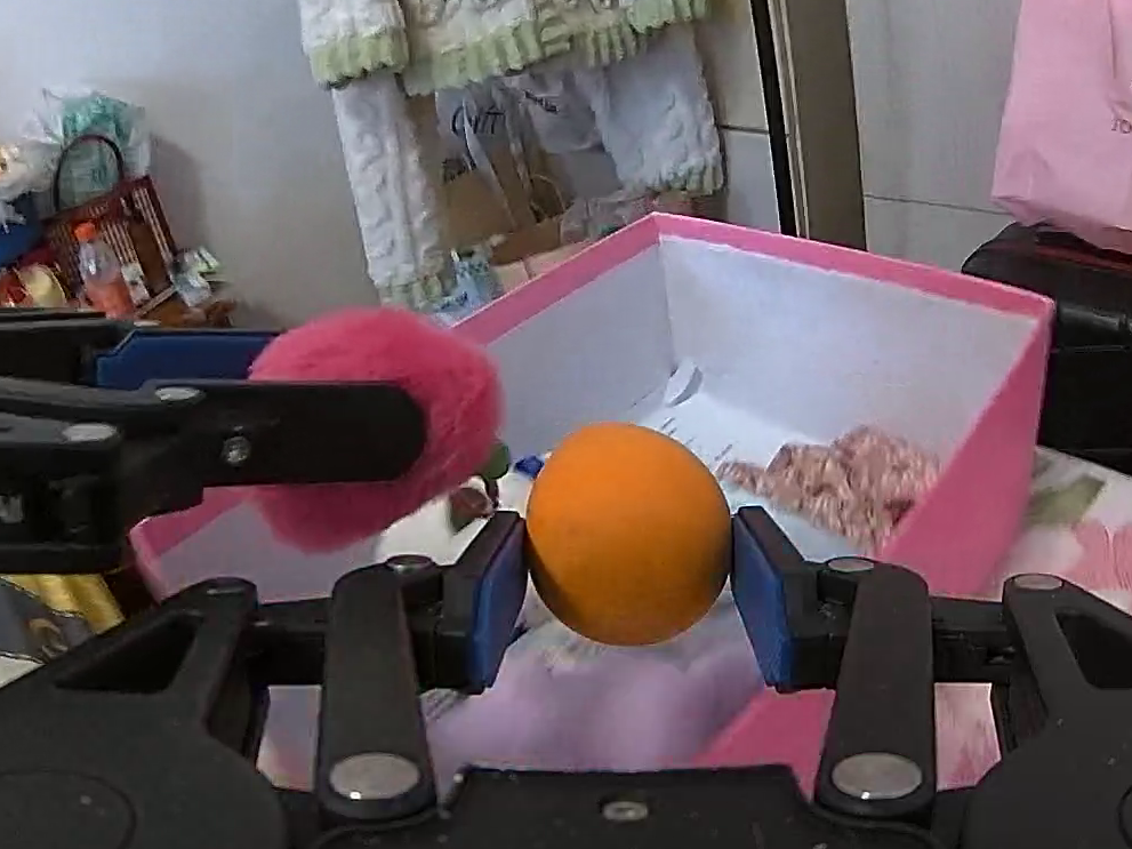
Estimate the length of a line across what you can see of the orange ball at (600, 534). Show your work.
True size: about 3.2 cm
Edge pixels: (528, 534), (730, 534)
Apparent size = 730 - 528 = 202 px
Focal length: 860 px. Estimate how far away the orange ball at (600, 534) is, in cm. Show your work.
Distance from the camera = focal length * true size / apparent size = 860 * 3.2 / 202 = 13.6 cm
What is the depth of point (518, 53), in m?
1.029
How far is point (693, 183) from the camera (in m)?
1.342
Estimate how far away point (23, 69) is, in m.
1.145
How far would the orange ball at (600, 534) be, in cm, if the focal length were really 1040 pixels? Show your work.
Distance from the camera = focal length * true size / apparent size = 1040 * 3.2 / 202 = 16.5 cm
